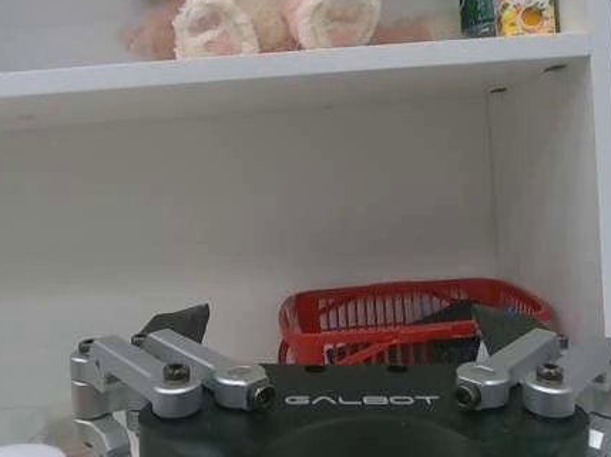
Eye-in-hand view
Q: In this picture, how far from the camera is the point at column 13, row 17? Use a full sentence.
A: The z-distance from the camera to the point at column 13, row 17 is 0.623 meters.
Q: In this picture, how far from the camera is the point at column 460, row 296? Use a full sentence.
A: The z-distance from the camera to the point at column 460, row 296 is 0.648 meters.
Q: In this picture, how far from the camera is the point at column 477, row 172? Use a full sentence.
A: The z-distance from the camera to the point at column 477, row 172 is 0.645 meters.
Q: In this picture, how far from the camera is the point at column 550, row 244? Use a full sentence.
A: The z-distance from the camera to the point at column 550, row 244 is 0.507 meters.
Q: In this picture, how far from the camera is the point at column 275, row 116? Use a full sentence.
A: The z-distance from the camera to the point at column 275, row 116 is 0.635 meters.
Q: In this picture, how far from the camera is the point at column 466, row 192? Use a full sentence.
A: The z-distance from the camera to the point at column 466, row 192 is 0.648 meters.
